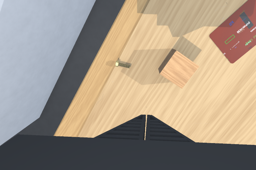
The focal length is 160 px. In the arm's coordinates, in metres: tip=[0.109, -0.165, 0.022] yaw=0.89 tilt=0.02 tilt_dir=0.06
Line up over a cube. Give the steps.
Cube: pixel (177, 68)
Where the gripper would land: (148, 78)
Offset right in the image ≈ 0.036 m
Offset up in the image ≈ 0.023 m
Image right, in the arm's axes = (cos(yaw), sin(yaw)) = (cos(0.89), sin(0.89)) = (0.629, 0.777)
Image up, in the arm's axes = (-sin(yaw), cos(yaw)) = (-0.777, 0.629)
Move = offset right × image right + offset up × image up = 0.036 × (0.629, 0.777) + 0.023 × (-0.777, 0.629) = (0.005, 0.042) m
New position = tip + move = (0.109, -0.165) + (0.005, 0.042) = (0.114, -0.123) m
Length of the move = √(0.005² + 0.042²) = 0.042 m
Lined up before moving (within 0.02 m)? 0.042 ≥ 0.02, so no
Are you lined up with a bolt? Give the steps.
Bolt: pixel (121, 64)
Where the gripper would land: (148, 78)
Offset right in the image ≈ -0.038 m
Offset up in the image ≈ 0.020 m
Image right, in the arm's axes = (cos(yaw), sin(yaw)) = (cos(0.89), sin(0.89)) = (0.629, 0.777)
Image up, in the arm's axes = (-sin(yaw), cos(yaw)) = (-0.777, 0.629)
Move = offset right × image right + offset up × image up = -0.038 × (0.629, 0.777) + 0.020 × (-0.777, 0.629) = (-0.039, -0.017) m
New position = tip + move = (0.109, -0.165) + (-0.039, -0.017) = (0.070, -0.182) m
Length of the move = √((-0.039)² + (-0.017)²) = 0.043 m
Lined up (within 0.02 m)? 0.043 ≥ 0.02, so no
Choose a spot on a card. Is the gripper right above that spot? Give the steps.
Card: pixel (247, 28)
Where the gripper would land: (148, 78)
Offset right in the image ≈ 0.130 m
Offset up in the image ≈ 0.073 m
Image right, in the arm's axes = (cos(yaw), sin(yaw)) = (cos(0.89), sin(0.89)) = (0.629, 0.777)
Image up, in the arm's axes = (-sin(yaw), cos(yaw)) = (-0.777, 0.629)
Move = offset right × image right + offset up × image up = 0.130 × (0.629, 0.777) + 0.073 × (-0.777, 0.629) = (0.025, 0.147) m
New position = tip + move = (0.109, -0.165) + (0.025, 0.147) = (0.134, -0.018) m
Length of the move = √(0.025² + 0.147²) = 0.149 m
Lined up (within 0.02 m)? 0.149 ≥ 0.02, so no
